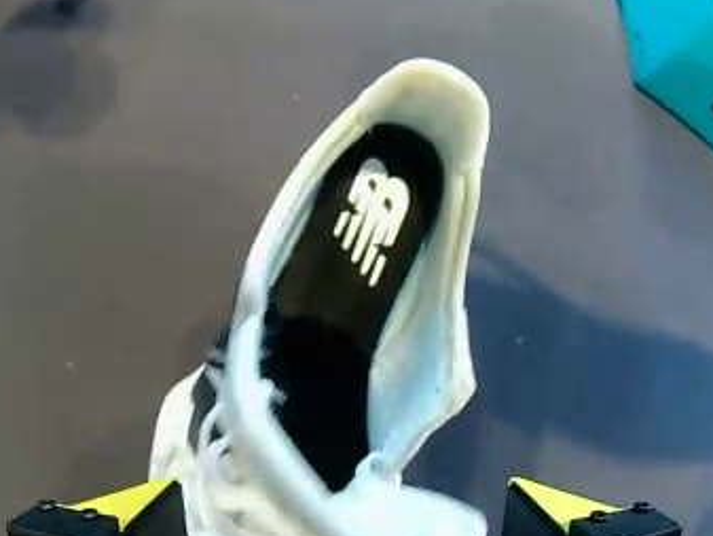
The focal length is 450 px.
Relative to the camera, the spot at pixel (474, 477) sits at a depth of 23.9 cm.
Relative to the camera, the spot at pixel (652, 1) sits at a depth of 32.7 cm.
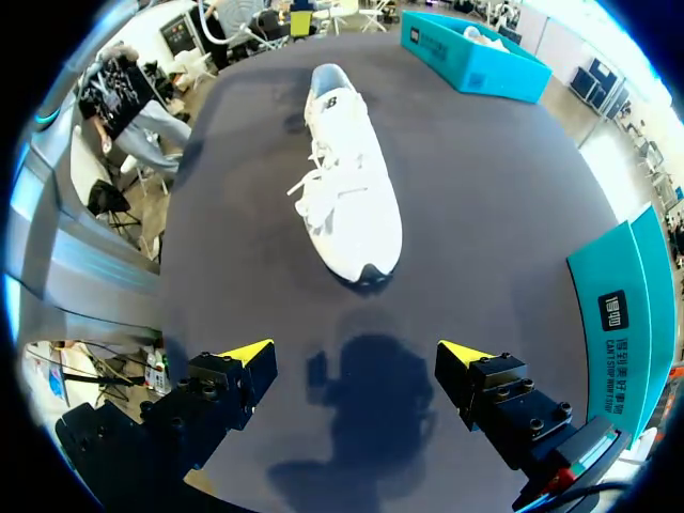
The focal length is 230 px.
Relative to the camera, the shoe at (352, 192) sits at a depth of 20.1 cm.
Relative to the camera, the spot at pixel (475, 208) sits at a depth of 27.1 cm.
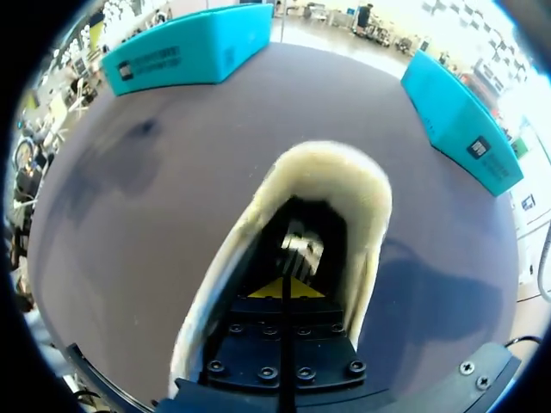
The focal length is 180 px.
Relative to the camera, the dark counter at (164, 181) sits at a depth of 16.8 cm.
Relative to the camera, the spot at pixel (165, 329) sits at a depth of 11.4 cm.
